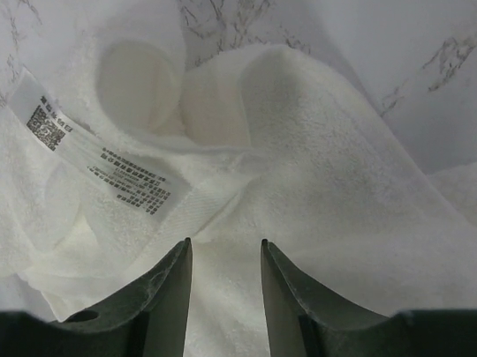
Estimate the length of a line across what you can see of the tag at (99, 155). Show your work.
Actual size ≈ 7.9 cm
Opposite edges: (13, 94), (172, 206)
Size in pixels = √((172 - 13)² + (206 - 94)²) = 194 px
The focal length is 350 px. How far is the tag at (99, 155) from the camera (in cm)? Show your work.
Depth = focal length · actual size / size in pixels = 350 · 7.9 / 194 = 14.3 cm
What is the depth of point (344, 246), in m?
0.159
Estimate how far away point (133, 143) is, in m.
0.120
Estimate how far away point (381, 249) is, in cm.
14.6
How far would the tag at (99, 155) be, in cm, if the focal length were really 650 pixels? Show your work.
Depth = focal length · actual size / size in pixels = 650 · 7.9 / 194 = 26.5 cm
